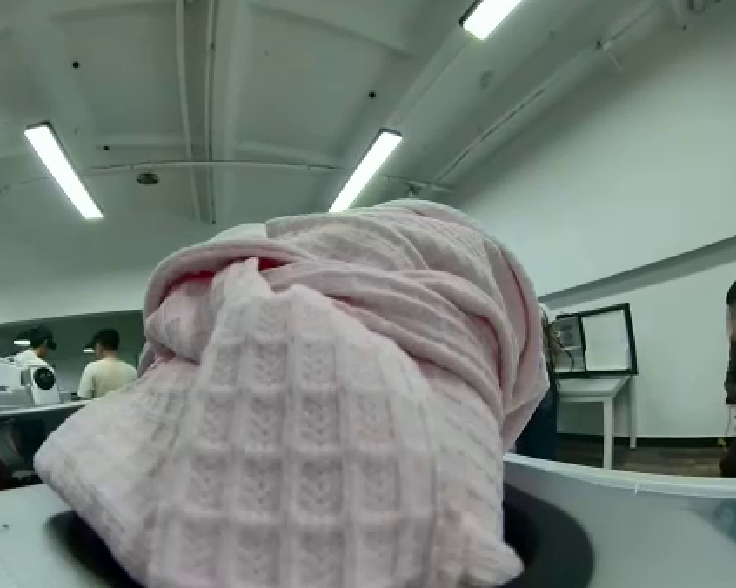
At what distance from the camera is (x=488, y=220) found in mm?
2898

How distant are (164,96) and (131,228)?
1897 mm

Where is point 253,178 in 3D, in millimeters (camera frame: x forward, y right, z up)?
(2817, -1309, 1409)

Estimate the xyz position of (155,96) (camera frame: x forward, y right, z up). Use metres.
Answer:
(1.534, -1.702, 1.783)

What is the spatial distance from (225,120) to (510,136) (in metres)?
2.727

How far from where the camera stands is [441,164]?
2.821m

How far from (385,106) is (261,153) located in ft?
4.398

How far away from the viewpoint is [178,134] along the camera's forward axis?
197.2 cm

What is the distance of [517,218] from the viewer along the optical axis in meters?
2.591

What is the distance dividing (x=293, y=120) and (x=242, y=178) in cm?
98.4

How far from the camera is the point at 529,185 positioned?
2420mm

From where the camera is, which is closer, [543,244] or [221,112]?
[221,112]

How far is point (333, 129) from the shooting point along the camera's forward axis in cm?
245.4

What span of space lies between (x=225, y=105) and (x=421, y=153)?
2.058m

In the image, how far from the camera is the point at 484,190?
287.8 centimetres

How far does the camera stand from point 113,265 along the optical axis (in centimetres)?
236.0

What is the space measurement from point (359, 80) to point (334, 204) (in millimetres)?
1208

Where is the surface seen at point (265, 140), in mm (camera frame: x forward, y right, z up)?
(2360, -976, 1594)

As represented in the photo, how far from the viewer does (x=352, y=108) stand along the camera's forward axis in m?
2.255
